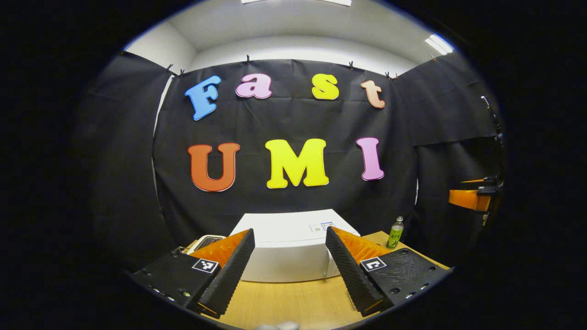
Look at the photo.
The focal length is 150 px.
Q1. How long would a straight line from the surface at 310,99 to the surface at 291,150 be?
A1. Somewhere around 37.6 cm.

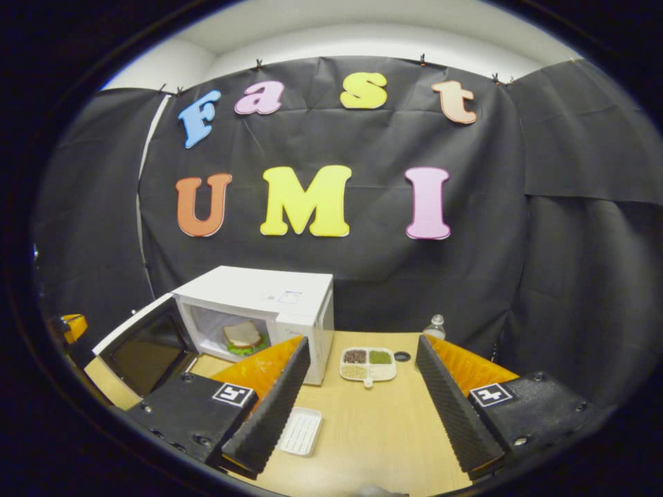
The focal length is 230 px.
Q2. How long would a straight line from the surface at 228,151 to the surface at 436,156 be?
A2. Somewhere around 86.4 cm.

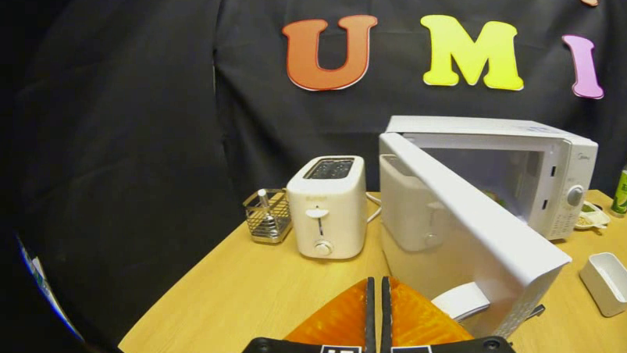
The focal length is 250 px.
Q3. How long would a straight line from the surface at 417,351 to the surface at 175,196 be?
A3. Somewhere around 81.1 cm.

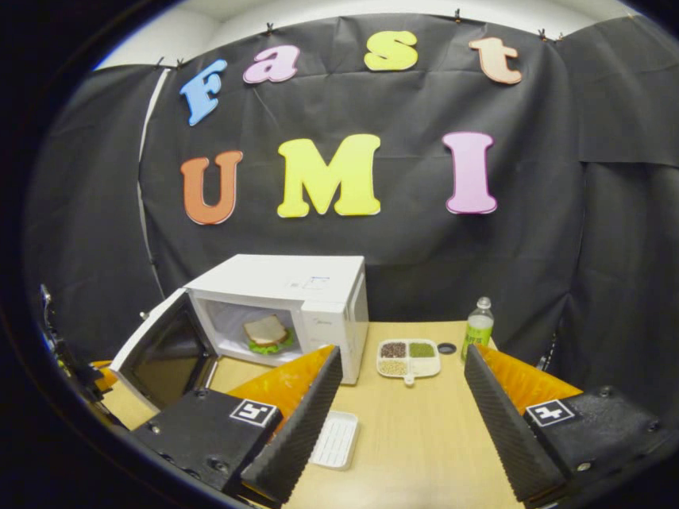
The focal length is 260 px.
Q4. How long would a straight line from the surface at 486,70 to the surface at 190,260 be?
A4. Somewhere around 147.0 cm.

